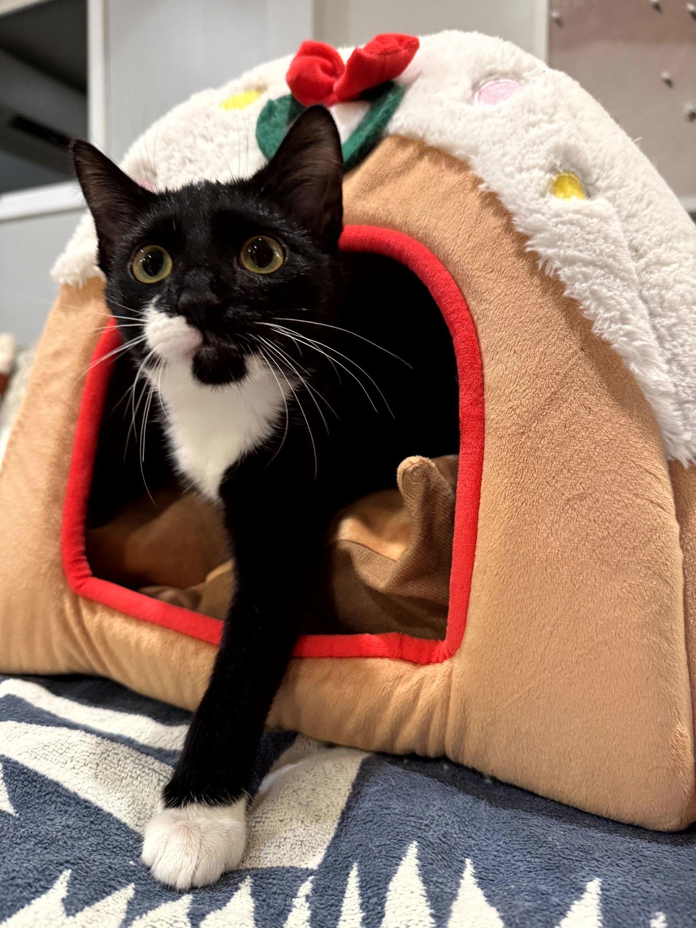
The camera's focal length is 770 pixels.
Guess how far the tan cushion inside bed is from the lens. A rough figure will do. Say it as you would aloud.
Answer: thirty-eight centimetres
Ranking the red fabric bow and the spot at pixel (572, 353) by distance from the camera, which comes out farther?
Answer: the red fabric bow
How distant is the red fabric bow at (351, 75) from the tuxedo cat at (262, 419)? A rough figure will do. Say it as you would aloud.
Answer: nineteen centimetres
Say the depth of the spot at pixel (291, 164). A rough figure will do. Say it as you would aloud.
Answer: thirty-eight centimetres
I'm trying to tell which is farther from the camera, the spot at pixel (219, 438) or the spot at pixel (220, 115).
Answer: the spot at pixel (220, 115)
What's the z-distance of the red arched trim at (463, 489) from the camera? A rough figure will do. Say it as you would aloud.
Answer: thirty-six centimetres
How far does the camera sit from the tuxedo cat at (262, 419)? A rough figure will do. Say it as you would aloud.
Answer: thirty-nine centimetres
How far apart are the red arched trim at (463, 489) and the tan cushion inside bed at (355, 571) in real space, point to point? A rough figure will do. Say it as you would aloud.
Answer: seven centimetres
